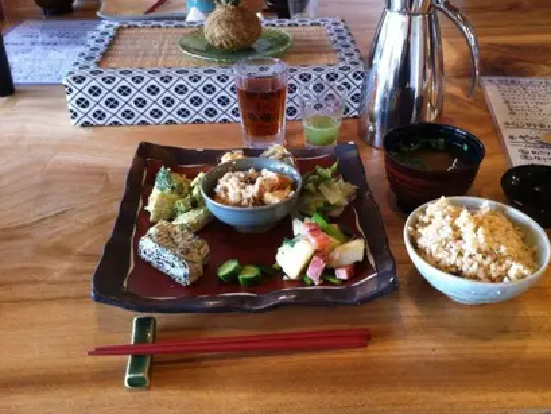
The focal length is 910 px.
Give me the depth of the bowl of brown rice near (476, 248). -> Around 0.822m
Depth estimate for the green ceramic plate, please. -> Around 1.143m
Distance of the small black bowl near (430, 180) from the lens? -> Around 0.917m
